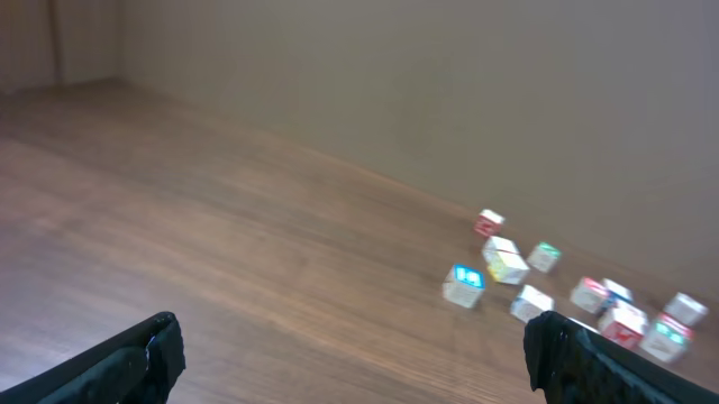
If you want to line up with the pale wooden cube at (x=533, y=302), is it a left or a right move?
right
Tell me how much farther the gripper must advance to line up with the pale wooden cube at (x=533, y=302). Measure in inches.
9.3
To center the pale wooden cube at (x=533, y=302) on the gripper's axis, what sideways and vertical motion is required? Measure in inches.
right by 7.4, then down by 7.8
